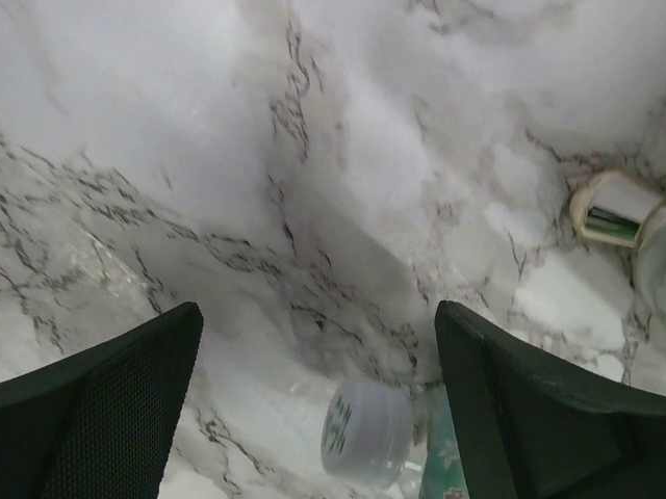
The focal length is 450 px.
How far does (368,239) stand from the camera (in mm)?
162

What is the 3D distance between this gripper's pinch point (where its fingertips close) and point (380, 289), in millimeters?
29

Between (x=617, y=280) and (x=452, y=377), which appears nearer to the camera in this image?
(x=452, y=377)

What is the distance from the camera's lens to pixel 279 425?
0.171 metres

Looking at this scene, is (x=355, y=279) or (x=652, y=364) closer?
(x=355, y=279)

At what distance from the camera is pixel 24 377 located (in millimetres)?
85

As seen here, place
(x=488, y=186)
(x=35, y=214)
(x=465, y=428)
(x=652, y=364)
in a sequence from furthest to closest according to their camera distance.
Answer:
(x=652, y=364), (x=488, y=186), (x=35, y=214), (x=465, y=428)

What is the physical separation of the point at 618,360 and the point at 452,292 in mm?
86

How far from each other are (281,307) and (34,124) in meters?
0.096

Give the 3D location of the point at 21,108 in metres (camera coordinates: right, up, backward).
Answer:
(-0.093, 0.042, -0.135)

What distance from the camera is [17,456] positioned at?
0.062 m

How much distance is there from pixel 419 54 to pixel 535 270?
0.093m

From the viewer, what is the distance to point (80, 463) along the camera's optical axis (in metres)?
0.077

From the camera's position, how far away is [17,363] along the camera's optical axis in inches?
5.91

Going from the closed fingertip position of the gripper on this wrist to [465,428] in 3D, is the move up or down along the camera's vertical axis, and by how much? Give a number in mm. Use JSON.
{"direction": "down", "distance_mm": 28}

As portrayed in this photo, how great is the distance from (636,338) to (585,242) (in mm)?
53

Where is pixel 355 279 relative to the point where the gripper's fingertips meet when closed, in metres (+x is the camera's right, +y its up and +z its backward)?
(0.013, 0.010, -0.015)

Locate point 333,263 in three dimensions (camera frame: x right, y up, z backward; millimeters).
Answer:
(0, -5, -161)

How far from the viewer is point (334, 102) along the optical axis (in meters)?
0.150

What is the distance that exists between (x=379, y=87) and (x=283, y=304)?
0.081m

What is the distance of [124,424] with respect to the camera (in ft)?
0.308

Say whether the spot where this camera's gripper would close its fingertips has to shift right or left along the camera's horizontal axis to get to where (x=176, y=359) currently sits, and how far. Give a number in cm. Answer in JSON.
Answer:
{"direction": "left", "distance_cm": 3.8}

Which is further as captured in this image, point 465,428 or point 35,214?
point 35,214

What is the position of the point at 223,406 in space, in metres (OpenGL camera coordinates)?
(-0.040, -0.058, -0.165)

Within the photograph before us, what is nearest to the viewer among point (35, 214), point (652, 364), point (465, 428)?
point (465, 428)

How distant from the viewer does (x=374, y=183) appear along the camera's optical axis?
0.158 metres

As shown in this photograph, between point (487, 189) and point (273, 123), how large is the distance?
81 millimetres
